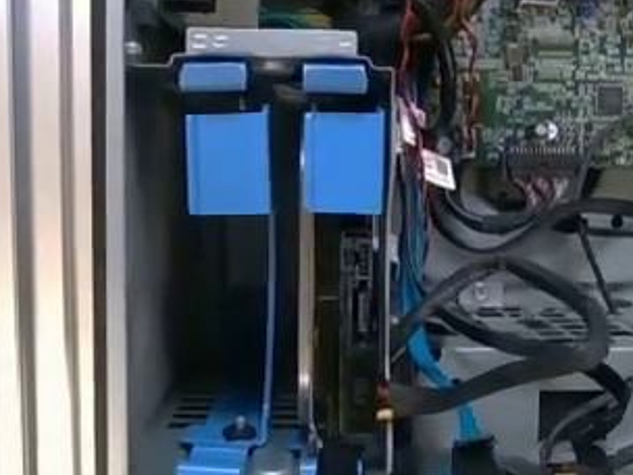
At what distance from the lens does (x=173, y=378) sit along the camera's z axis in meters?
0.292

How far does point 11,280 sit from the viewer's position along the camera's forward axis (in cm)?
36.1

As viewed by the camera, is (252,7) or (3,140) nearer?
(252,7)

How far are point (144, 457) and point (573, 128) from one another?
227 mm

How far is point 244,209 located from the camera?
8.42 inches

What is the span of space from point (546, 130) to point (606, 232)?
5.0 centimetres

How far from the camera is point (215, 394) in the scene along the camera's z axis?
11.79 inches

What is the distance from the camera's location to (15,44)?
35.5 cm

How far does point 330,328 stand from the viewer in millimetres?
223

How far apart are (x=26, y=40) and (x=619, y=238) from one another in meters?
0.275

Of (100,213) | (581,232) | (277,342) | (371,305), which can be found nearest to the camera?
(100,213)

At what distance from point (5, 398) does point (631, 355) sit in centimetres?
26.0

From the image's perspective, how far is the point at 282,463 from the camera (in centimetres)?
23.5

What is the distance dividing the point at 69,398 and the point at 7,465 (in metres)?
0.040

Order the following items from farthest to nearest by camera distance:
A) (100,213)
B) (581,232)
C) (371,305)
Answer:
(581,232) → (371,305) → (100,213)

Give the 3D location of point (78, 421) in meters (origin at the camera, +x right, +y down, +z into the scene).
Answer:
(-0.105, 0.081, 0.367)

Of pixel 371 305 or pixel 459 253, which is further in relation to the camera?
pixel 459 253

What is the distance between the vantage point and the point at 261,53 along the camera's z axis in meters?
0.212

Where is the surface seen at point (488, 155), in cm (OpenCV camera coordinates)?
(7.4, -3.5, 35.2)

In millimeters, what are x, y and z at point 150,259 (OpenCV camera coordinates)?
(-50, 7, 253)

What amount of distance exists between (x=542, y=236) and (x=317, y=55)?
0.185 meters

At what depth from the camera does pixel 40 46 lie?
0.355m

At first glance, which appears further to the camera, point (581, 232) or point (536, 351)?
point (581, 232)
